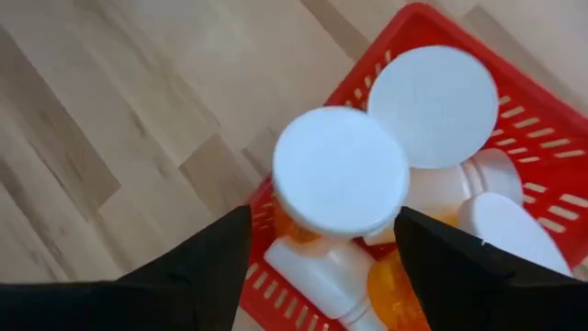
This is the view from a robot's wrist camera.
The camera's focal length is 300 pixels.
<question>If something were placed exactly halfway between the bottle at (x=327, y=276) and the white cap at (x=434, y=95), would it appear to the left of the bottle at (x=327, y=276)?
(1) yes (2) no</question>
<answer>2</answer>
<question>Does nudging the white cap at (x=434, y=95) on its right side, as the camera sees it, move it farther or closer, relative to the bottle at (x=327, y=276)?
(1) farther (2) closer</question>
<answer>2</answer>
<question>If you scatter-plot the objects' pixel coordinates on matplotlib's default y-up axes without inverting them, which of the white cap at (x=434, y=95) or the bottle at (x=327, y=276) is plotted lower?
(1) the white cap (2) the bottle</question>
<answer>1</answer>
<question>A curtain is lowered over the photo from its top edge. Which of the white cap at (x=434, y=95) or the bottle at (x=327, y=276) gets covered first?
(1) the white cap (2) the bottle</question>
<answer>1</answer>
